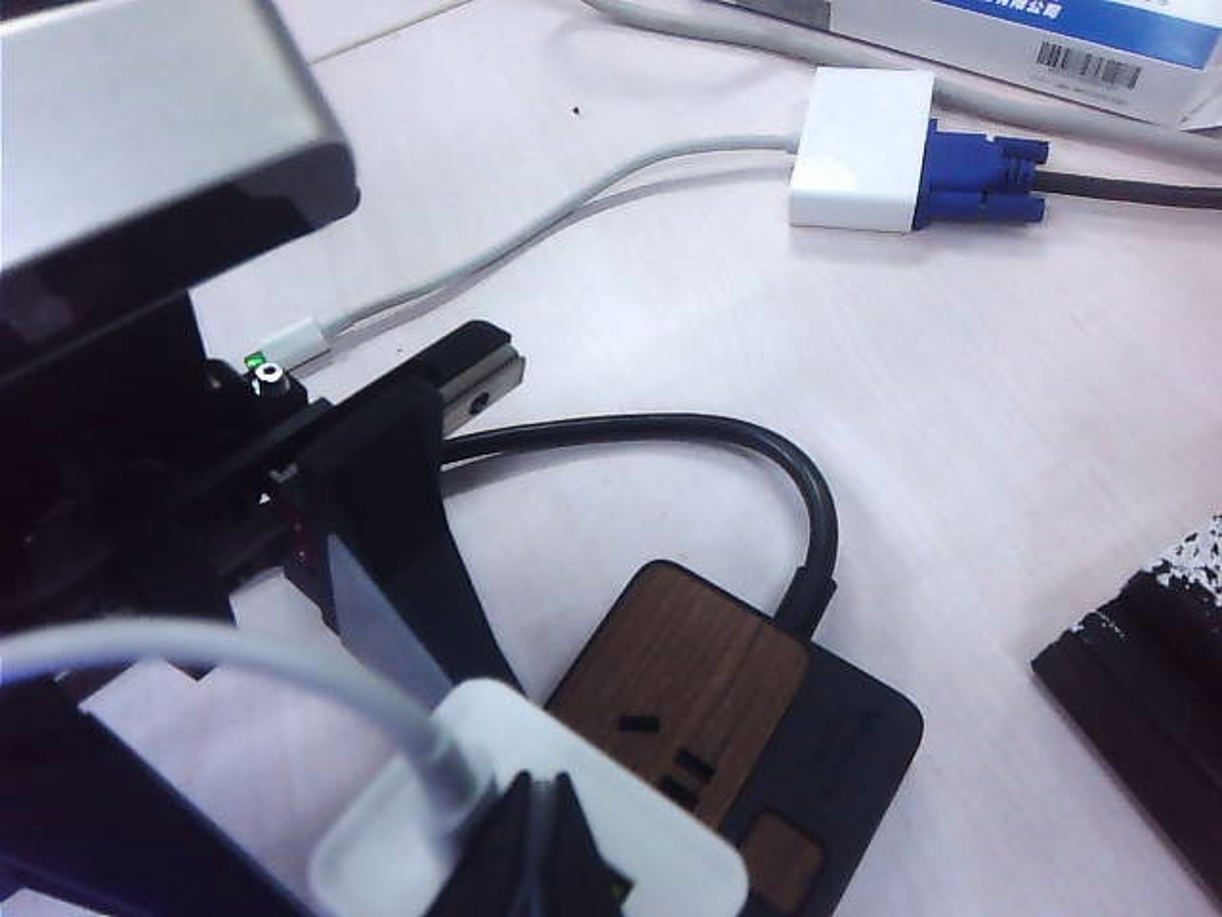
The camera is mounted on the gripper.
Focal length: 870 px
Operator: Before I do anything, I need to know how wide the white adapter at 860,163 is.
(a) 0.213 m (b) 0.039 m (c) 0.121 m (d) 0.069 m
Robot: (b) 0.039 m
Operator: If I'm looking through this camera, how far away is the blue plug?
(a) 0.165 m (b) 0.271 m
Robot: (b) 0.271 m
